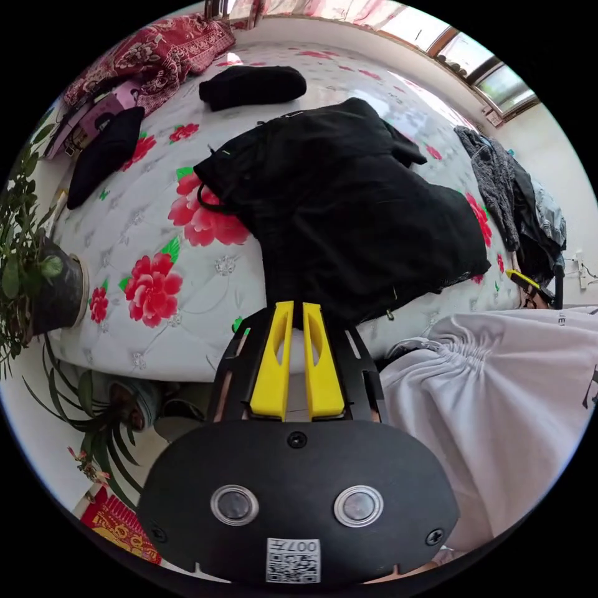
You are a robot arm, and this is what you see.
Distance of the point at 270,246 from the lens? -> Estimated at 235 mm.
how far away is the point at 179,271 from the camera in this shot -> Close to 226 mm.
What's the distance from my viewpoint to the point at 194,240? -> Roughly 231 mm from the viewpoint.
Between the point at 194,240 and the point at 270,246, how far is it? -> Roughly 122 mm.
I'd like to know the distance between the point at 273,228 and the point at 157,331. -> They're about 237 mm apart.
